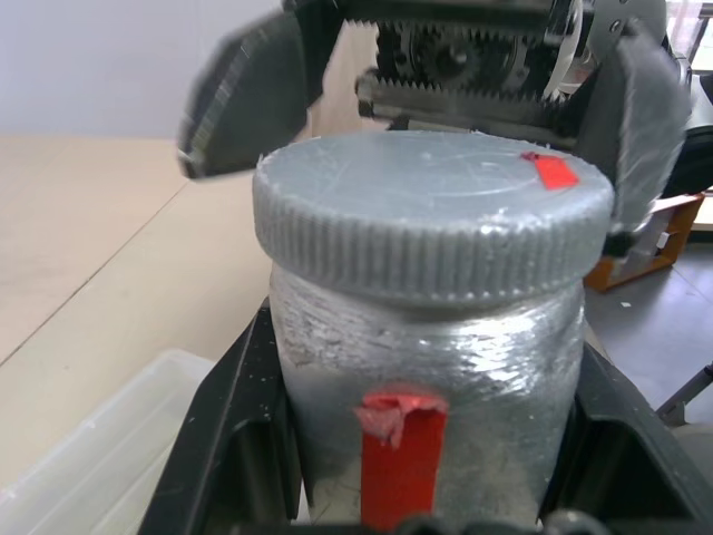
Tell me how far into the scene the jar at <429, 378> sits, measured from the camera. Reply in plain English. 5.5 centimetres, roughly.
Is distance camera to point <153, 212> smaller than 40 centimetres? No
Out of point <465, 513> and point <618, 41>, which is closer in? Reply in plain English. Point <465, 513> is closest.
Depth of point <394, 122> from the viewer? Reply in plain English. It's about 13.2 centimetres away.
